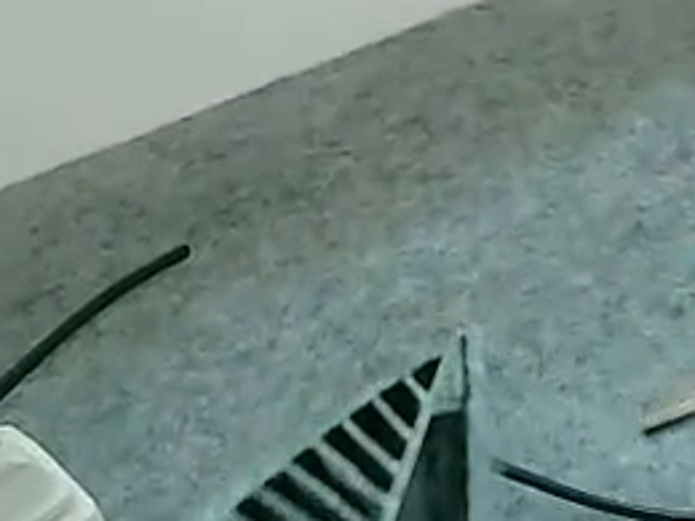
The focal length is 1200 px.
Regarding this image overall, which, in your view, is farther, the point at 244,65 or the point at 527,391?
the point at 244,65

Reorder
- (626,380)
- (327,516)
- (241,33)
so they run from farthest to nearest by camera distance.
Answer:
(241,33) → (626,380) → (327,516)

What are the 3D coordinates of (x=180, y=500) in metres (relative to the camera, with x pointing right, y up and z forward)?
(-0.042, -0.062, 0.328)

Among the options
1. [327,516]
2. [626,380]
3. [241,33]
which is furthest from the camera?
[241,33]

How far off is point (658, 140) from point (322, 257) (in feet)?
0.415

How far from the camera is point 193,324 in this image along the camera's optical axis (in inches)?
14.89

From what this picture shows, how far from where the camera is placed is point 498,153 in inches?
16.62

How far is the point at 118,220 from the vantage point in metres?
0.421

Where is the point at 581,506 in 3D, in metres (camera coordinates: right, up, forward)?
(0.059, -0.062, 0.306)

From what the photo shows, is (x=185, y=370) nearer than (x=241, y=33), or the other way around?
(x=185, y=370)

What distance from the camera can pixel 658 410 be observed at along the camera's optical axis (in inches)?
12.82

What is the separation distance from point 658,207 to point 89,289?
7.21 inches

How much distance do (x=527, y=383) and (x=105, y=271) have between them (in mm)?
144

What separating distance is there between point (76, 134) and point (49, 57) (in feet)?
0.107

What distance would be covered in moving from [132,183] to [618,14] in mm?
204

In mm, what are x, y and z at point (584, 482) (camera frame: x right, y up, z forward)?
(61, -58, 312)

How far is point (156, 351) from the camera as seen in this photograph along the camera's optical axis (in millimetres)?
372

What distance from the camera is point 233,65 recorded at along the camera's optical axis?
0.481 metres

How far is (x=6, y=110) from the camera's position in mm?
455

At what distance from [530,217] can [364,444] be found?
0.953ft

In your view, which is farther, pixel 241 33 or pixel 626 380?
pixel 241 33

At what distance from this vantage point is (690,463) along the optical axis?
12.20 inches

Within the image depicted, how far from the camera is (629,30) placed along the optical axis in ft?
1.547
